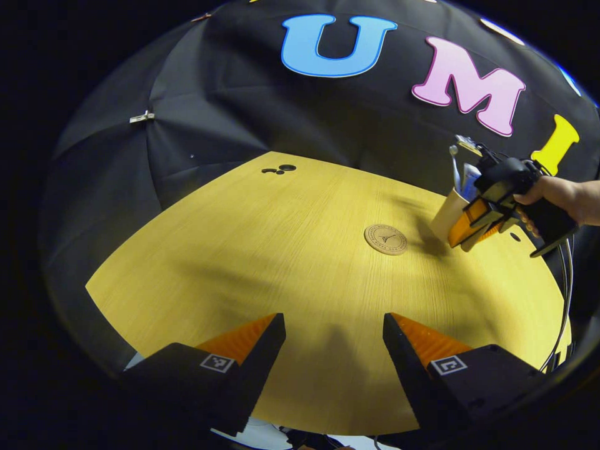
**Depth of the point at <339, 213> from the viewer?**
around 0.409 metres

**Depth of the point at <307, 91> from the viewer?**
around 0.470 metres

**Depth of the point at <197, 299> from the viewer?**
around 0.218 metres

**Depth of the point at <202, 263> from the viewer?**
around 0.267 metres

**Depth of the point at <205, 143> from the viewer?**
around 0.598 metres

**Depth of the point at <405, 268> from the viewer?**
around 0.289 metres

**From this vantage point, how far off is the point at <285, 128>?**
around 0.597 metres

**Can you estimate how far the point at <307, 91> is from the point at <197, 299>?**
around 0.621 metres

